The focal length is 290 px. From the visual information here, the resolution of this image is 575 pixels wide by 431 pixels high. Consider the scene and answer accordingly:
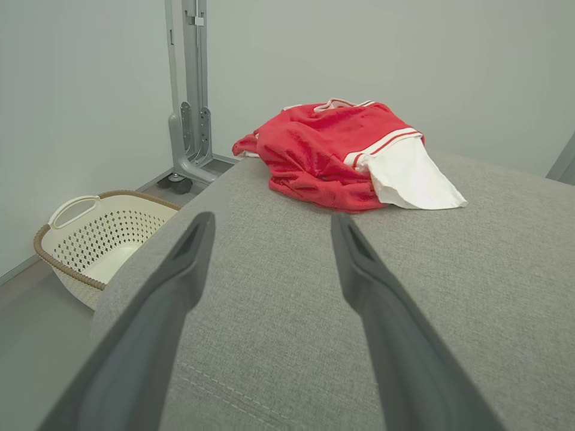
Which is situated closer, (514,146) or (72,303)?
(72,303)

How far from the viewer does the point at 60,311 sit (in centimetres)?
52.4

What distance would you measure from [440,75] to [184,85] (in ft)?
2.190

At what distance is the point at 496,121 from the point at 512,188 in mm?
409

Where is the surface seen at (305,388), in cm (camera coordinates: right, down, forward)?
(1.1, 11.1, 19.1)

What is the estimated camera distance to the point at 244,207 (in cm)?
31.5

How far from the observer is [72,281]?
1.502 ft

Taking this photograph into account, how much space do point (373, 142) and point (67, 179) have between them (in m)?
0.605

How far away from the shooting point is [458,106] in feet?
2.347

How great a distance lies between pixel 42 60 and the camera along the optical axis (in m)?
0.455

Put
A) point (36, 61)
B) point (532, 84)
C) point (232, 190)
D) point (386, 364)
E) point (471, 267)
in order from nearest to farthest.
point (386, 364) < point (471, 267) < point (232, 190) < point (36, 61) < point (532, 84)

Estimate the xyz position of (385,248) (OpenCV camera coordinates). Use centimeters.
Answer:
(9.0, 3.0, 27.9)

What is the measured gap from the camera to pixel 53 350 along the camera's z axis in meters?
0.468

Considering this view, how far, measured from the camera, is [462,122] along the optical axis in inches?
28.80

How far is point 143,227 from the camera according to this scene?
2.191 feet

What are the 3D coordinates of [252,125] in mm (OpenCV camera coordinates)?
(-108, -280, 894)

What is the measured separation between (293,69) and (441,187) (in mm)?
574

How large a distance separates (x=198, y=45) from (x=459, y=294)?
0.855 m

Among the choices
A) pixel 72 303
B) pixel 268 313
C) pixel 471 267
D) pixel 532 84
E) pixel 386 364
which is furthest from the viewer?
pixel 532 84

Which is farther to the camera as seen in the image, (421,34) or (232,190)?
(421,34)

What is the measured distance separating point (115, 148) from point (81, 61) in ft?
0.657

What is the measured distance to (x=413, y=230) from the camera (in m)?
0.303

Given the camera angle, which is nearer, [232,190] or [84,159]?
[232,190]
